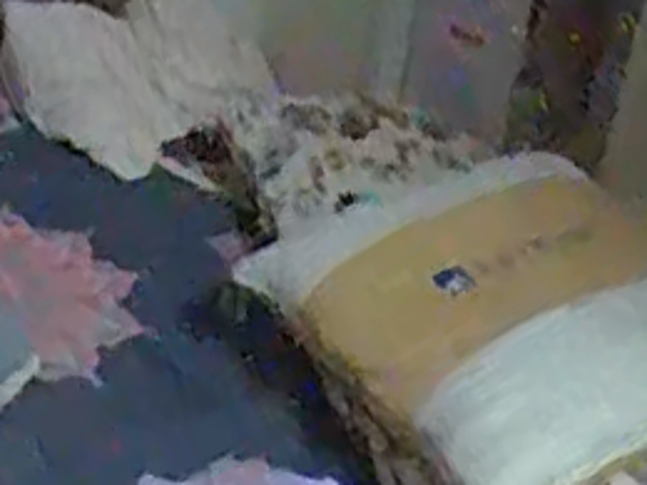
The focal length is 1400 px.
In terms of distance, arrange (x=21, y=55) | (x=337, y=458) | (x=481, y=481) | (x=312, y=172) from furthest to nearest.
(x=21, y=55) → (x=312, y=172) → (x=337, y=458) → (x=481, y=481)

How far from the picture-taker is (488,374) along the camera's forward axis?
3.407 feet

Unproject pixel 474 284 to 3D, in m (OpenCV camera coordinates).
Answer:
(0.124, 0.035, 1.165)

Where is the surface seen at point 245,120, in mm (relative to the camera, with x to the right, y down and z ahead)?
(-99, -153, 1766)

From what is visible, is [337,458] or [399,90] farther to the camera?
[399,90]

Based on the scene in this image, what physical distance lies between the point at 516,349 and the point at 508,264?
0.508ft

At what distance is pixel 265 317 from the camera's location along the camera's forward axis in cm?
124.9

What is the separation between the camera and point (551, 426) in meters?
1.004

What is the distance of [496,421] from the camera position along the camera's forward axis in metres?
1.014

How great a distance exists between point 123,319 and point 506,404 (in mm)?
409

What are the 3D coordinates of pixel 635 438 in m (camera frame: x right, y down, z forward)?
(0.227, 0.143, 1.030)

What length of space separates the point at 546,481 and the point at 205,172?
2.150ft

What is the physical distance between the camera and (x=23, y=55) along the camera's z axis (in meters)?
1.636

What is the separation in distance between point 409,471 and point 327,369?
12.1 cm

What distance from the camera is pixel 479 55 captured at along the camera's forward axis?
5.821 feet

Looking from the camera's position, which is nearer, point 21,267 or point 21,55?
point 21,267

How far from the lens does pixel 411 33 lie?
171.4cm

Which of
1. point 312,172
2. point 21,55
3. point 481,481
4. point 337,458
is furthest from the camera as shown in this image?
point 21,55

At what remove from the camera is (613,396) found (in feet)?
3.319

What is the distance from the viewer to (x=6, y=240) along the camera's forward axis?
142.6 cm

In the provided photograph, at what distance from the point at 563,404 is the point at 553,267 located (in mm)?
201

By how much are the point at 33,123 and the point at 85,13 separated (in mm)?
146

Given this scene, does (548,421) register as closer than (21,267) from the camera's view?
Yes
